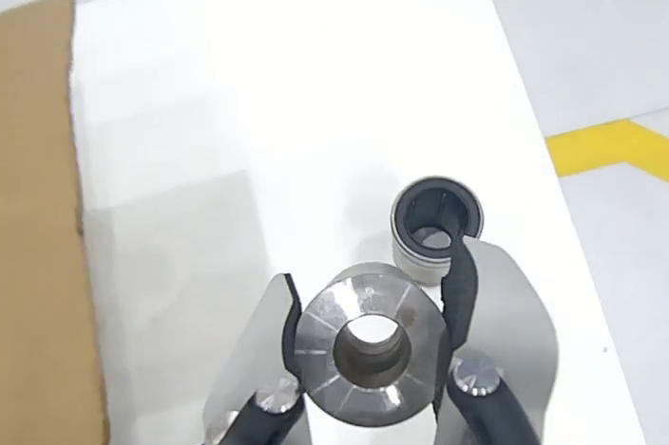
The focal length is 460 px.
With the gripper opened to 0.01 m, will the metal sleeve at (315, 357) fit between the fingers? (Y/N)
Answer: N.
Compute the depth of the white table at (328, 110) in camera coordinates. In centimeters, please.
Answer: Roughly 34.7 cm from the viewpoint.
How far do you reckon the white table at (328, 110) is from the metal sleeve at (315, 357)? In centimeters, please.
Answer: Close to 28.7 cm.
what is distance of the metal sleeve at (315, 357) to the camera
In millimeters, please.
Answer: Around 103 mm.
